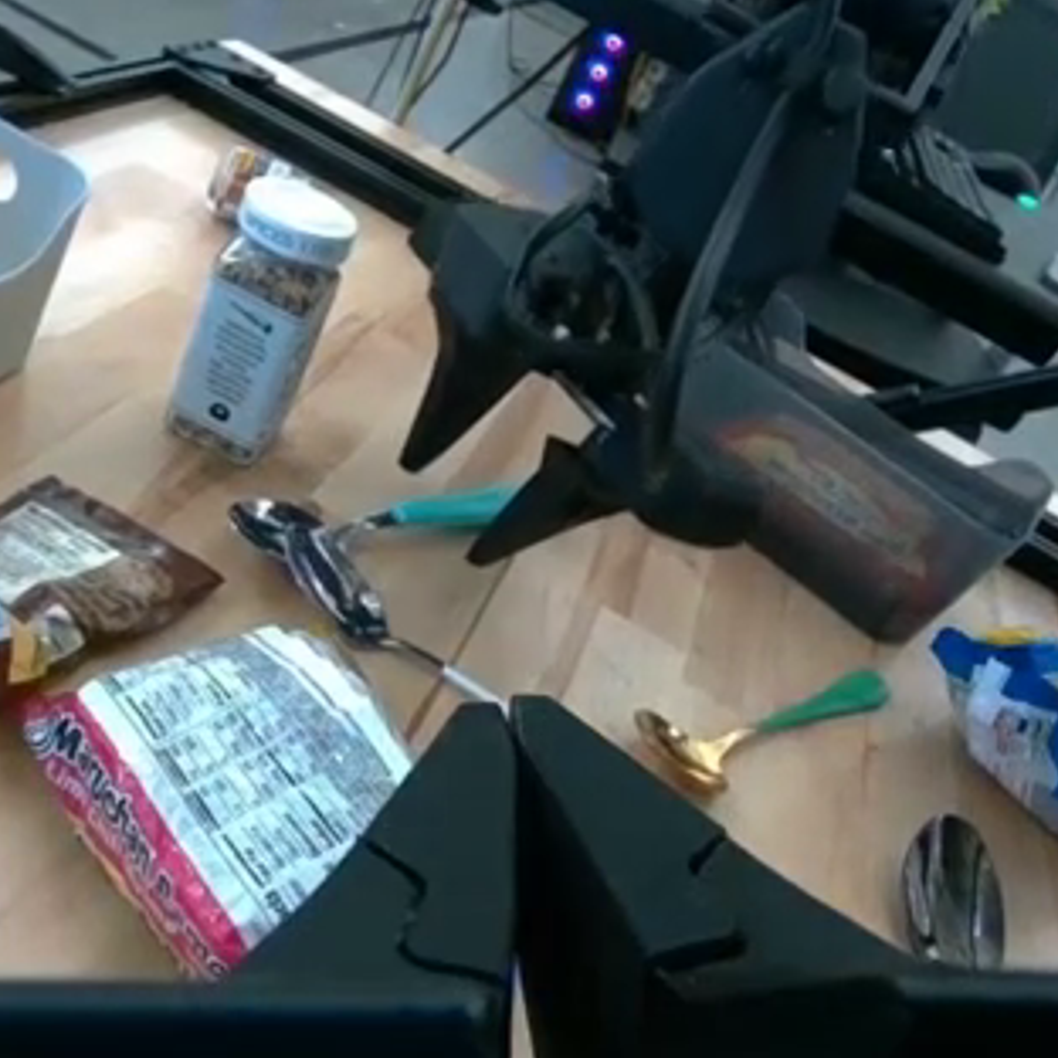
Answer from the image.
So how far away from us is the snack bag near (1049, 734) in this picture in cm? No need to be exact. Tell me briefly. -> Looks like 44 centimeters.
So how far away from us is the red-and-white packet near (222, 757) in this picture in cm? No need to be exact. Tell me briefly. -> Looks like 28 centimeters.
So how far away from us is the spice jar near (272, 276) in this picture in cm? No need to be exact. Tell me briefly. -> Looks like 41 centimeters.
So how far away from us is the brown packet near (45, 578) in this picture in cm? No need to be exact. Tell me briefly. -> Looks like 35 centimeters.
